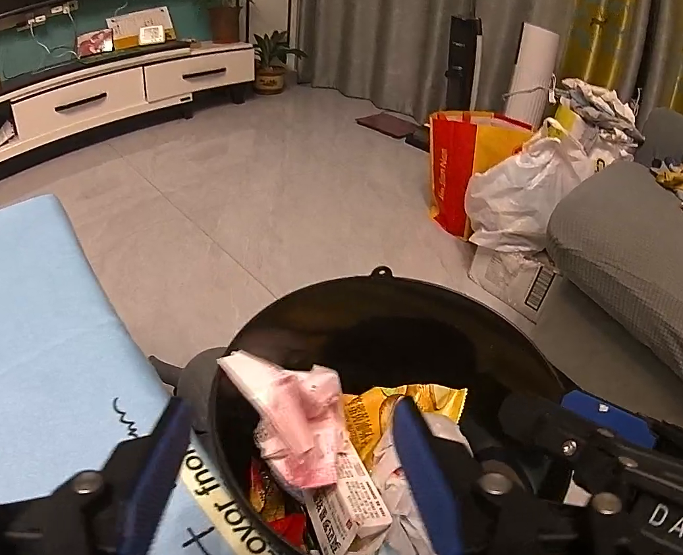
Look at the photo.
depth order the surface at [137, 228] vs the surface at [384, 162] - farther ... the surface at [384, 162]
camera-to-surface at [231, 251] distance ... 1001 mm
distance the surface at [202, 234] to the surface at [71, 46] ... 1321 mm
straight-line distance the surface at [367, 407] to the surface at [141, 163] ... 1402 mm
the surface at [202, 234] camera depth ... 1047 mm
